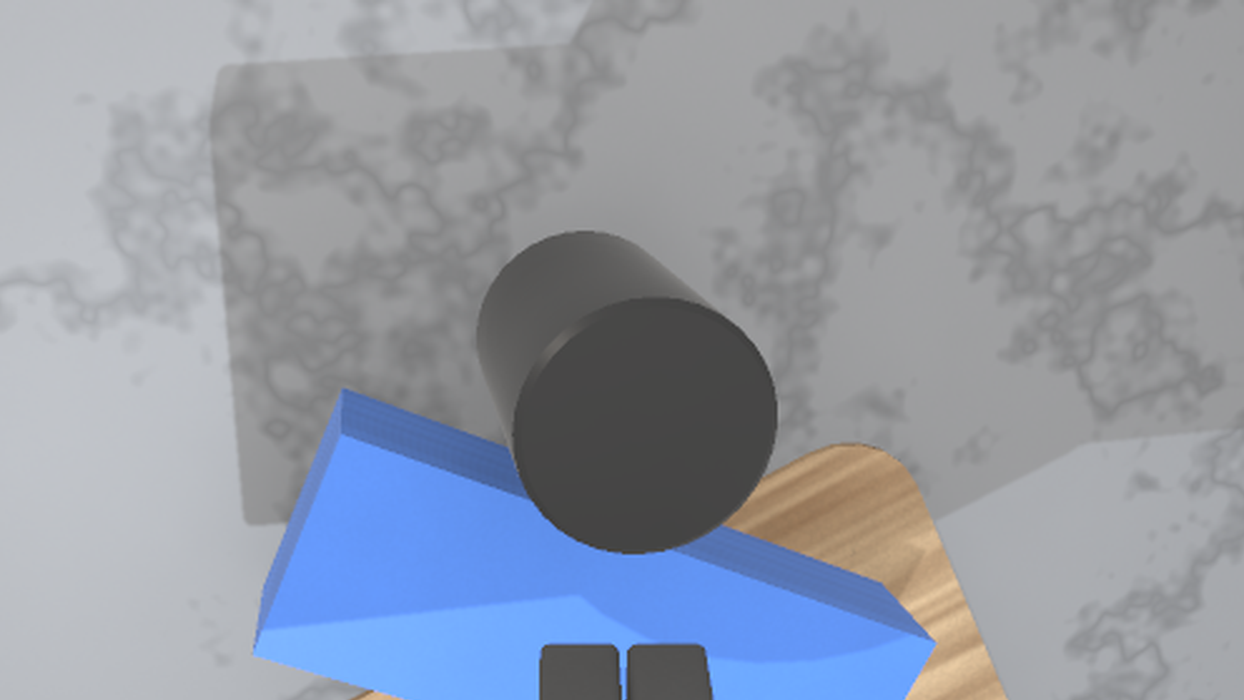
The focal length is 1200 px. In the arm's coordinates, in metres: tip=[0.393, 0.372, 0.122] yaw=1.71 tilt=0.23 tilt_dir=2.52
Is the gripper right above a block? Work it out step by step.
Block: pixel (495, 583)
Spot straight below the gripper: (582, 578)
Gap right in the image ≈ -0.013 m
Gap up in the image ≈ 0.000 m
Image right, in the arm's axes = (cos(yaw), sin(yaw)) = (cos(1.71), sin(1.71)) = (-0.139, 0.990)
Image up, in the arm's axes = (-sin(yaw), cos(yaw)) = (-0.990, -0.139)
Move = gap right × image right + gap up × image up = -0.013 × (-0.139, 0.990) + 0.000 × (-0.990, -0.139) = (0.002, -0.013) m
Target = tip + move = (0.393, 0.372) + (0.002, -0.013) = (0.395, 0.359) m
Distance to move = √(0.002² + (-0.013)²) = 0.013 m
Lined up (within 0.02 m)? 0.013 < 0.02, so yes
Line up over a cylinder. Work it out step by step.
Cylinder: pixel (623, 395)
Spot straight below the gripper: (582, 578)
Gap right in the image ≈ 0.000 m
Gap up in the image ≈ 0.034 m
Image right, in the arm's axes = (cos(yaw), sin(yaw)) = (cos(1.71), sin(1.71)) = (-0.139, 0.990)
Image up, in the arm's axes = (-sin(yaw), cos(yaw)) = (-0.990, -0.139)
Move = gap right × image right + gap up × image up = 0.000 × (-0.139, 0.990) + 0.034 × (-0.990, -0.139) = (-0.034, -0.005) m
Target = tip + move = (0.393, 0.372) + (-0.034, -0.005) = (0.359, 0.367) m
Distance to move = √((-0.034)² + (-0.005)²) = 0.034 m
Lined up already (within 0.02 m)? 0.034 ≥ 0.02, so no
